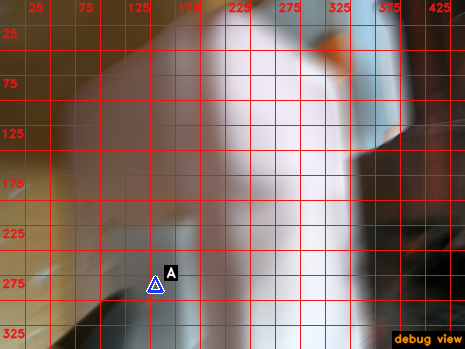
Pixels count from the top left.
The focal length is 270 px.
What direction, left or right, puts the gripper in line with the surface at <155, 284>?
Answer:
Left for the surface at <155, 284>.
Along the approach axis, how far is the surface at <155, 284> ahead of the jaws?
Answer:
About 0.6 centimeters, forward only.
